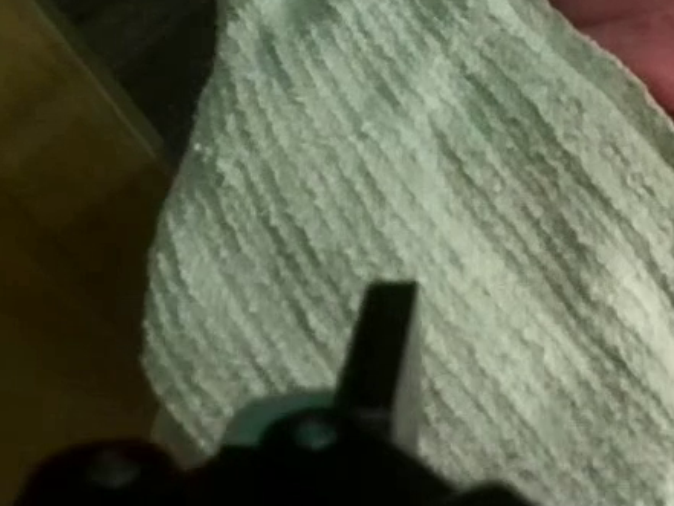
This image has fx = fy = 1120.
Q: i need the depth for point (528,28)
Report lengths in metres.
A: 0.241 m
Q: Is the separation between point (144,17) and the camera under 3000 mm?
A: Yes
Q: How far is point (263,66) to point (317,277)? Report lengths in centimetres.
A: 7.6 cm
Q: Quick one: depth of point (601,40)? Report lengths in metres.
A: 0.229 m
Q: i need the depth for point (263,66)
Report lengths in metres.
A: 0.281 m
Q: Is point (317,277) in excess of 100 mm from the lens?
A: Yes
